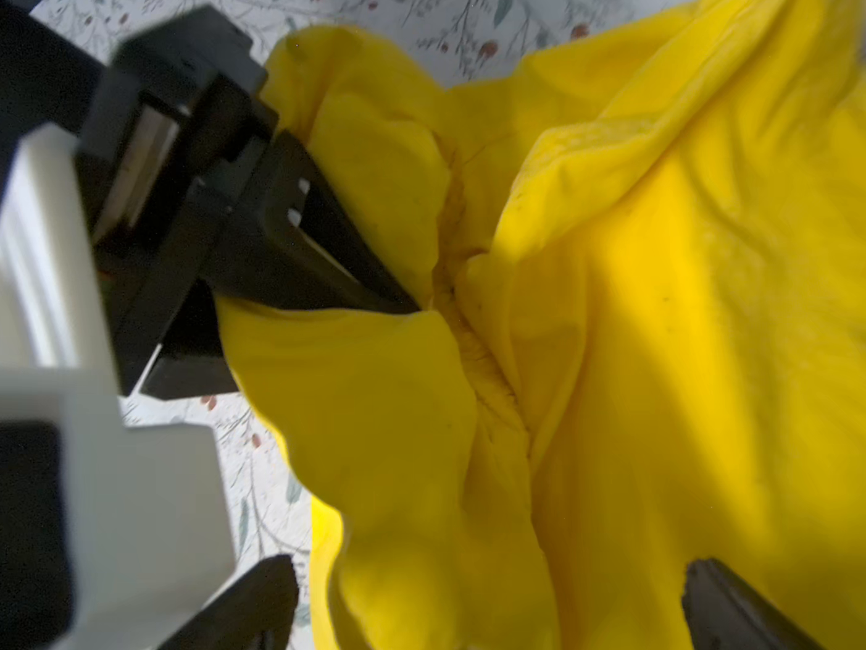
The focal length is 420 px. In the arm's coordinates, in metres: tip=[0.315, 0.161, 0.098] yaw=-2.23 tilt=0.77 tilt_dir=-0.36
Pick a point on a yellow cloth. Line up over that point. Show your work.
Yellow cloth: at (752, 346)
Spot straight below the gripper: (545, 535)
Gap right in the image ≈ 0.074 m
Gap up in the image ≈ 0.061 m
Image right, in the arm's axes = (cos(yaw), sin(yaw)) = (cos(-2.23), sin(-2.23)) = (-0.612, -0.790)
Image up, in the arm's axes = (-sin(yaw), cos(yaw)) = (0.790, -0.612)
Move = gap right × image right + gap up × image up = 0.074 × (-0.612, -0.790) + 0.061 × (0.790, -0.612) = (0.003, -0.096) m
New position = tip + move = (0.315, 0.161) + (0.003, -0.096) = (0.318, 0.065) m
Length of the move = √(0.003² + (-0.096)²) = 0.096 m
Already lined up (within 0.02 m)? 0.096 ≥ 0.02, so no
